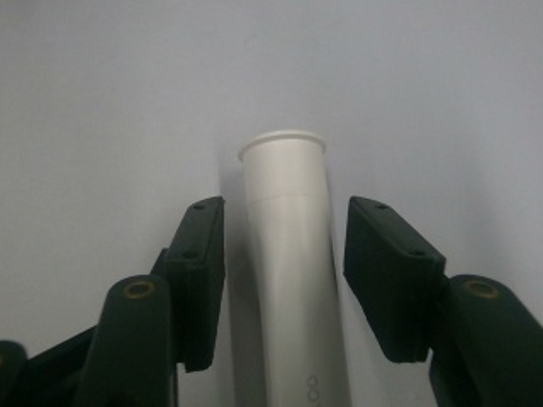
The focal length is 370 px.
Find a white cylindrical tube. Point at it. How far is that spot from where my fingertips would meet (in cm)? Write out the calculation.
Where the fingertips would meet: at (275, 224), depth ≈ 11.2 cm
White cylindrical tube: at (282, 156), depth ≈ 10.1 cm
Ahead = object depth - fingertip depth = 10.1 - 11.2 = -1.1 cm
Right of the fingertips ≈ 0.1 cm
Down from the fingertips ≈ -1.9 cm
Distance = sqrt(ahead^2 + right^2 + down^2) = sqrt((-1.1)^2 + 0.1^2 + (-1.9)^2) = 2.2 cm
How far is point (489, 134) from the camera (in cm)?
13.9
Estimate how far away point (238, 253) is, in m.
0.118
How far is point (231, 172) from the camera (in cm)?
12.6
